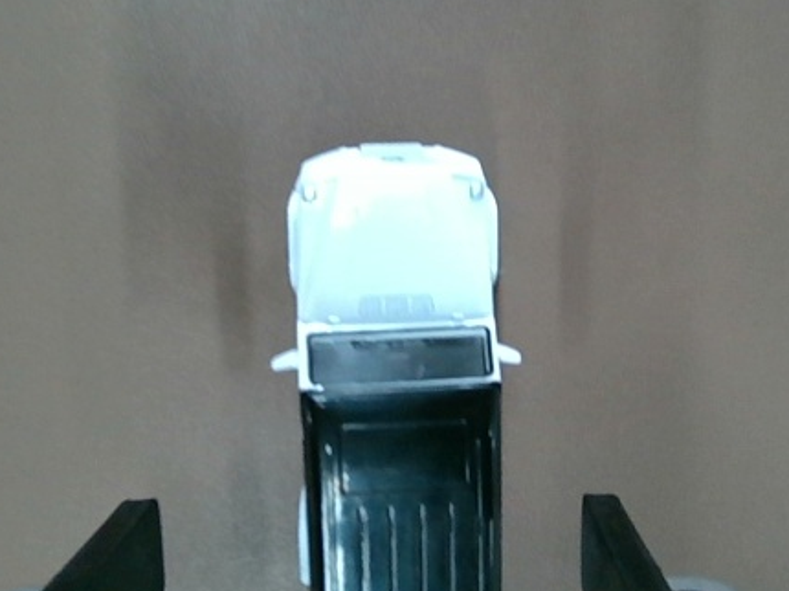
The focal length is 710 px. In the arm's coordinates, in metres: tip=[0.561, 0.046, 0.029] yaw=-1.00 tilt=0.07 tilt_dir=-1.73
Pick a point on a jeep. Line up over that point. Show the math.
Jeep: at (393, 419)
Where the gripper would land: (375, 511)
Error right in the picture ≈ 0.005 m
Error up in the picture ≈ 0.026 m
Picture right, in the arm's axes = (cos(yaw), sin(yaw)) = (cos(-1.00), sin(-1.00)) = (0.540, -0.841)
Picture up, in the arm's axes = (-sin(yaw), cos(yaw)) = (0.841, 0.540)
Move = error right × picture right + error up × picture up = 0.005 × (0.540, -0.841) + 0.026 × (0.841, 0.540) = (0.025, 0.010) m
Goal = tip + move = (0.561, 0.046) + (0.025, 0.010) = (0.586, 0.056) m
Length of the move = √(0.025² + 0.010²) = 0.027 m
Lined up before moving (within 0.02 m)? 0.027 ≥ 0.02, so no
